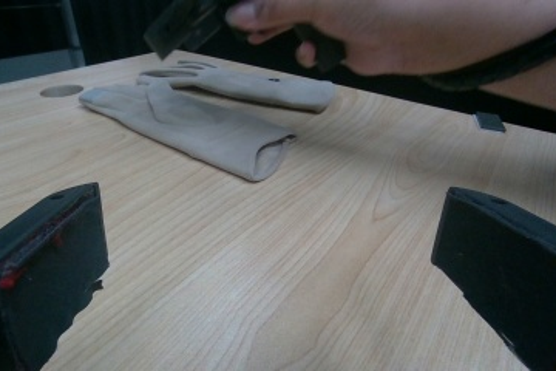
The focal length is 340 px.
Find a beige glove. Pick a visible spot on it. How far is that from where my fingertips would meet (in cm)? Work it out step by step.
Where the fingertips would meet: pixel (266, 208), depth ≈ 11.4 cm
Beige glove: pixel (300, 93), depth ≈ 37.4 cm
Forward = object depth - fingertip depth = 37.4 - 11.4 = 26.0 cm
Right of the fingertips ≈ 6.0 cm
Down from the fingertips ≈ -11.0 cm
Total distance = √(forward² + right² + down²) = √(26.0² + 6.0² + (-11.0)²) = 28.9 cm
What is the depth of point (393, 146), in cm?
29.2
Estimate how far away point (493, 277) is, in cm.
7.3
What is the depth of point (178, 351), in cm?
13.6
